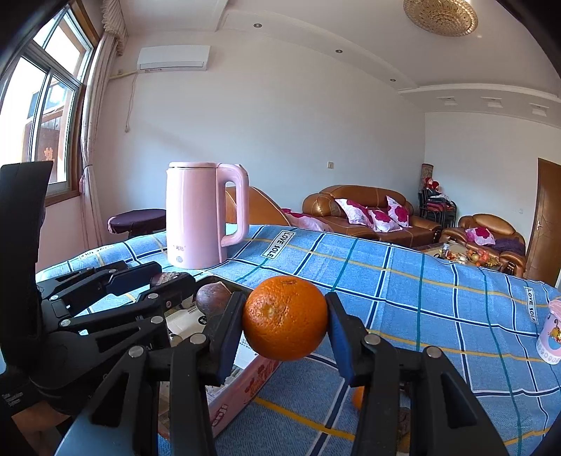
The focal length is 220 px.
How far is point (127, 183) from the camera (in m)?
1.754
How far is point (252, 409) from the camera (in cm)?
15.0
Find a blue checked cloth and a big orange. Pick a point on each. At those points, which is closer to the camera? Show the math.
Blue checked cloth: pixel (413, 298), depth ~ 30.9 cm
Big orange: pixel (285, 312), depth ~ 9.4 cm
Compare the depths: 9.4 < 30.9
Closer: big orange
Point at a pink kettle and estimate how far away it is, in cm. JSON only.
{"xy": [195, 192], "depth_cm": 37.8}
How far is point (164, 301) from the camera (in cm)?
12.0
